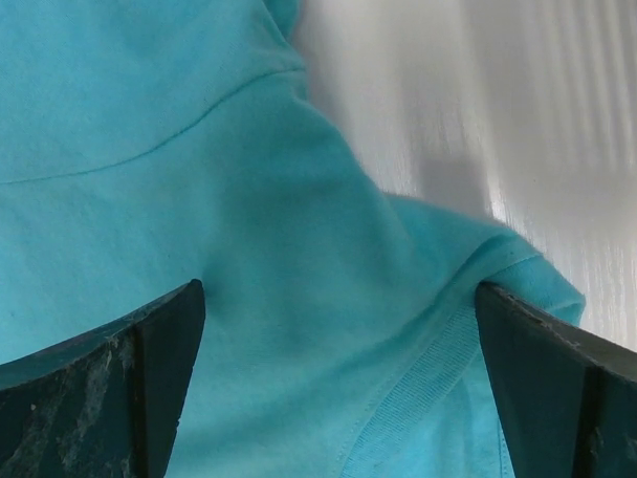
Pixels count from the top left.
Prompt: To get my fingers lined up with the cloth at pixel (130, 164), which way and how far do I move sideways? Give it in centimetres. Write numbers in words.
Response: left seven centimetres

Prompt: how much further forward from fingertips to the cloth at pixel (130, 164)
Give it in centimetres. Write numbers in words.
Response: three centimetres

